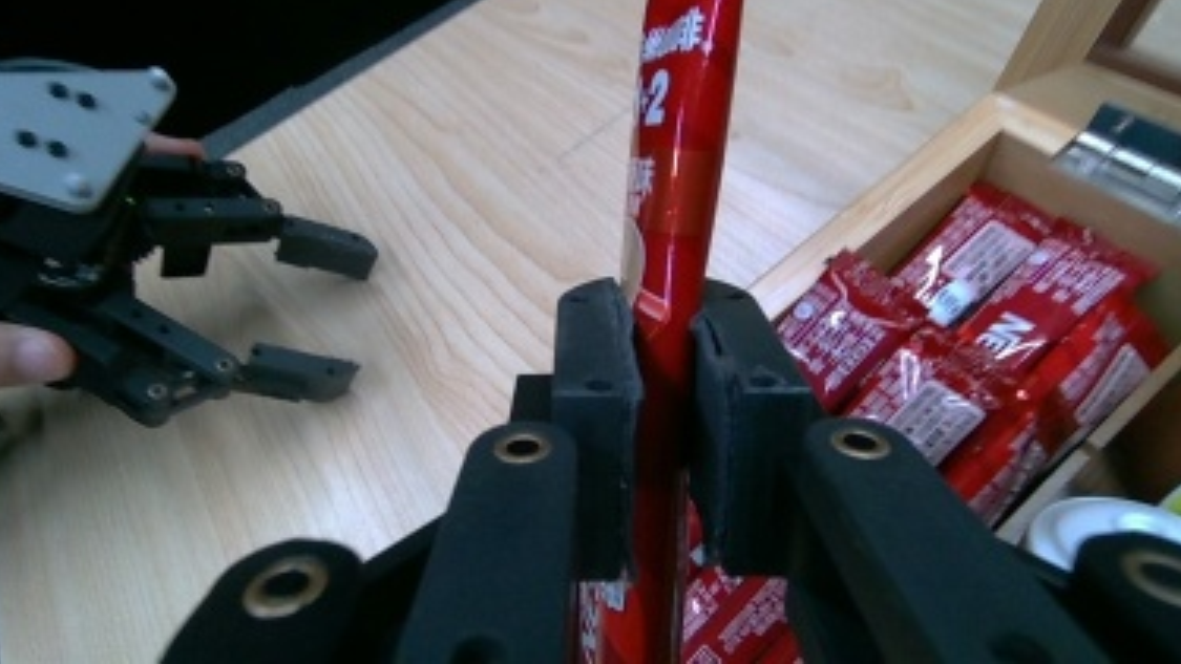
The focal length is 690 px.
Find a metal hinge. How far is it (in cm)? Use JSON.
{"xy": [1157, 162], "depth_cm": 17.5}
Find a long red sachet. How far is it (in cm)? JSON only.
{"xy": [681, 146], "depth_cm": 8.7}
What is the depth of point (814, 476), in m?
0.07
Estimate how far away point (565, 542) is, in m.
0.06
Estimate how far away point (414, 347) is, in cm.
28.4
